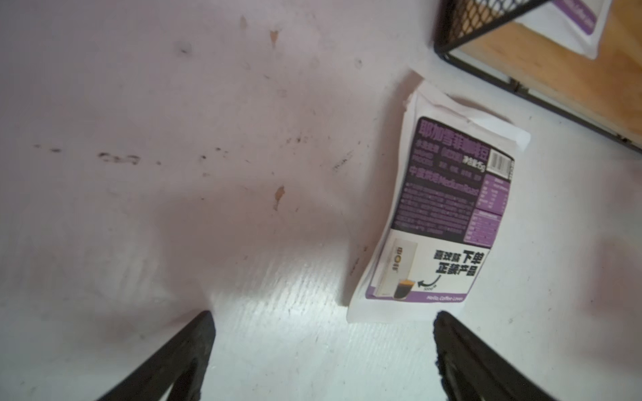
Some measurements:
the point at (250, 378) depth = 4.6 inches
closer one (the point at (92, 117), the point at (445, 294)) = The point at (92, 117)
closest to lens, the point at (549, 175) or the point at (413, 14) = The point at (413, 14)
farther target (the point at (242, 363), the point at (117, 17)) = The point at (242, 363)
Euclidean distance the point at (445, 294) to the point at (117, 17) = 7.8 inches
